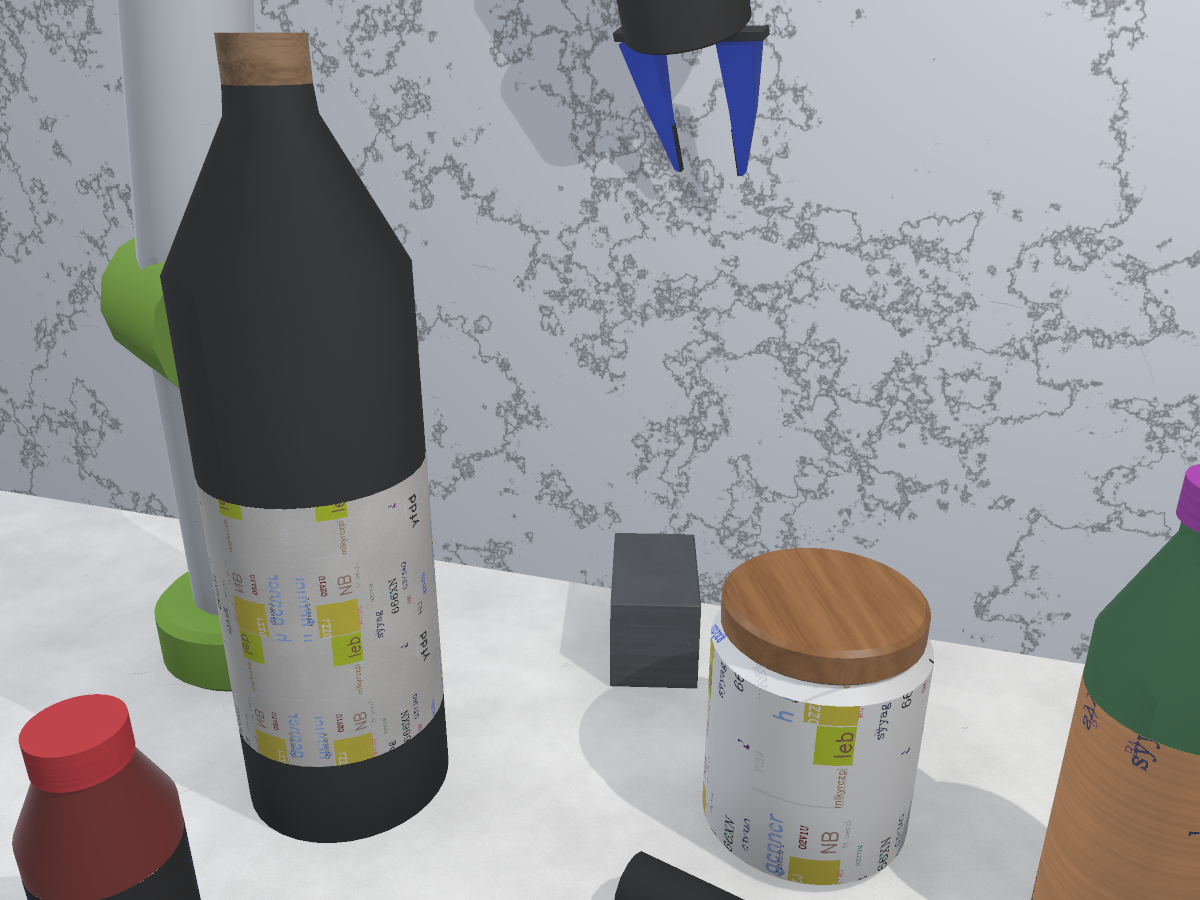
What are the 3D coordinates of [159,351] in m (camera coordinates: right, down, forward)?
(-0.190, -0.043, 0.428)

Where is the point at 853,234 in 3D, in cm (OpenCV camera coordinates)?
(17.5, -14.9, 68.6)

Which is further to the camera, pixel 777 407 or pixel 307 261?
pixel 777 407

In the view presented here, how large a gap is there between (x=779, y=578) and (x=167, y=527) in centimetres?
46.0

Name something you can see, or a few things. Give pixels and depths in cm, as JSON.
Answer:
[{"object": "jar", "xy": [815, 713], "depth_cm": 35.5}, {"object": "box", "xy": [654, 611], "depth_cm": 49.3}]

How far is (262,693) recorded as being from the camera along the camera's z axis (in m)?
0.389

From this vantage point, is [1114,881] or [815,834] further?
[815,834]

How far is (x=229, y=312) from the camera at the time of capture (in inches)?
12.82

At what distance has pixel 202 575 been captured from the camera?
1.648ft

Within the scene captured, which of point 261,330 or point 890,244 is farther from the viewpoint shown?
point 890,244

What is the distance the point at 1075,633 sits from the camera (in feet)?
2.451

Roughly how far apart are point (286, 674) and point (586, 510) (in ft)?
1.531

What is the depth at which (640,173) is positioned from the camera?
0.714 meters

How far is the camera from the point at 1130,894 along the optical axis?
1.055 feet

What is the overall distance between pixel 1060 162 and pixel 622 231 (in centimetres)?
29.6

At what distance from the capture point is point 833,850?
379mm

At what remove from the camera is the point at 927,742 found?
472 mm

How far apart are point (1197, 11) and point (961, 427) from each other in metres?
0.289
